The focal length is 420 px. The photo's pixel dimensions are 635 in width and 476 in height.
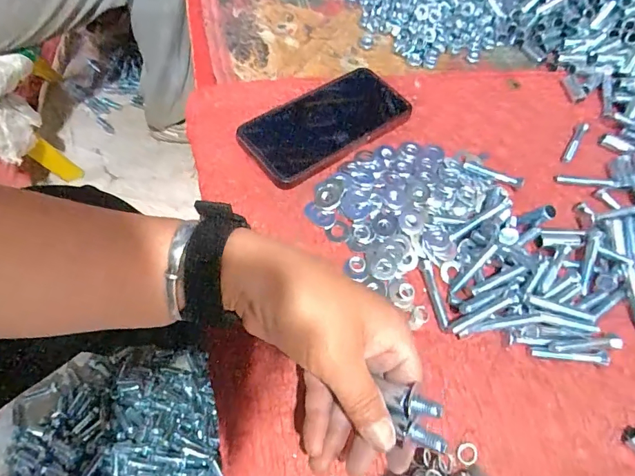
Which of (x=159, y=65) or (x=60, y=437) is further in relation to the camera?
(x=159, y=65)

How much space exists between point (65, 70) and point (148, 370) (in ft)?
2.57

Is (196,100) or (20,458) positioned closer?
(196,100)

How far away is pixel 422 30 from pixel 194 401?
619mm

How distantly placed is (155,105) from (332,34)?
0.54m

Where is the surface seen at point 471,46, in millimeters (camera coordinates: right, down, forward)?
(184, -230, 511)

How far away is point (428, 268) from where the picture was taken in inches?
13.64

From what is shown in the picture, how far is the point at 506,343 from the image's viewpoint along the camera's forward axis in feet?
1.06

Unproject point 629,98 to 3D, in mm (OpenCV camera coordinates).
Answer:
(339, -152, 469)

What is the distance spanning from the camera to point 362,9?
519 mm

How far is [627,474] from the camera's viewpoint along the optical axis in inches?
11.48

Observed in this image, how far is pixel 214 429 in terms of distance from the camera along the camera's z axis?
0.64m

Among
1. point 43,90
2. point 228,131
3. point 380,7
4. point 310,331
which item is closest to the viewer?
point 310,331

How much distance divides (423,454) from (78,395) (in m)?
0.60

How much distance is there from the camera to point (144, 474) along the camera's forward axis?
0.57 m

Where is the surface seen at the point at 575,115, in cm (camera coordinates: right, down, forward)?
(27.9, -13.3, 46.4)

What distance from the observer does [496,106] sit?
44.7 centimetres

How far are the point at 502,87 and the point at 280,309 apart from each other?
39.5cm

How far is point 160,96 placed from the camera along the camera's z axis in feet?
2.84

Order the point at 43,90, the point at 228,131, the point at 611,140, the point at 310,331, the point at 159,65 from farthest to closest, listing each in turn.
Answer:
the point at 43,90
the point at 159,65
the point at 611,140
the point at 228,131
the point at 310,331

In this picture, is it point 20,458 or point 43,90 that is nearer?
point 20,458

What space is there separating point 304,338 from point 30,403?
670mm

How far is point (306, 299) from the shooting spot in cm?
21.5
